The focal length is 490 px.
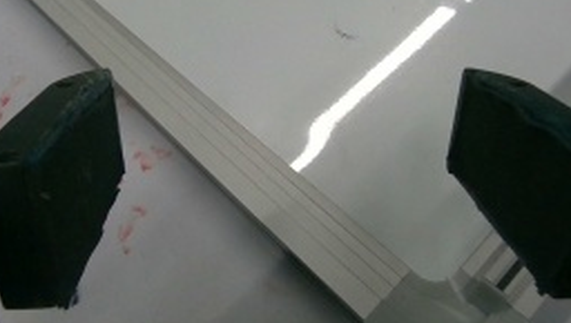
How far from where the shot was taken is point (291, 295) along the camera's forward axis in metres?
0.131

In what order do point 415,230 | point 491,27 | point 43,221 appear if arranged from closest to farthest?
1. point 43,221
2. point 415,230
3. point 491,27

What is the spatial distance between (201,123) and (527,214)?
0.093m

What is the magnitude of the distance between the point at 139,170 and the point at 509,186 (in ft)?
0.358

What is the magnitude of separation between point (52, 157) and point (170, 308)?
0.232 feet

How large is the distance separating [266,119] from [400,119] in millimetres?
40

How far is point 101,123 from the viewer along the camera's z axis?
0.319 feet

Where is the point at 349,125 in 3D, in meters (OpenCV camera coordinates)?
(0.018, -0.011, 0.143)

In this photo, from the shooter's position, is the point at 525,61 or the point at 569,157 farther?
the point at 525,61

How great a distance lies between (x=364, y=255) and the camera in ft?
0.402

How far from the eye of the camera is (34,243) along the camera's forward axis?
0.246 ft

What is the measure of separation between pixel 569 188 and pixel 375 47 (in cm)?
8.8

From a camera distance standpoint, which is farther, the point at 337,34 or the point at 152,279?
the point at 337,34

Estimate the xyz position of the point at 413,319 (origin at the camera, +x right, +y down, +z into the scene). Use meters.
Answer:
(0.029, 0.036, 0.114)

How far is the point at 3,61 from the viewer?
18.7 cm

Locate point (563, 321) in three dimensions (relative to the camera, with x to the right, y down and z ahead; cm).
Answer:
(6.5, 3.7, 11.8)

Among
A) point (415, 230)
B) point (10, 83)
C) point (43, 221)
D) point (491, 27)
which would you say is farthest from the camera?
point (10, 83)

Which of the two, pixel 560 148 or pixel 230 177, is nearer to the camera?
pixel 560 148

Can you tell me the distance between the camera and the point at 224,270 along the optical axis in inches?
5.38

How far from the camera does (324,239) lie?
0.412 ft

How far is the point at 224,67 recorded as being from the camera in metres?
0.160

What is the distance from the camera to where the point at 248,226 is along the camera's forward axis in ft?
0.464

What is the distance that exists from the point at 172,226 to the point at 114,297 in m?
0.025
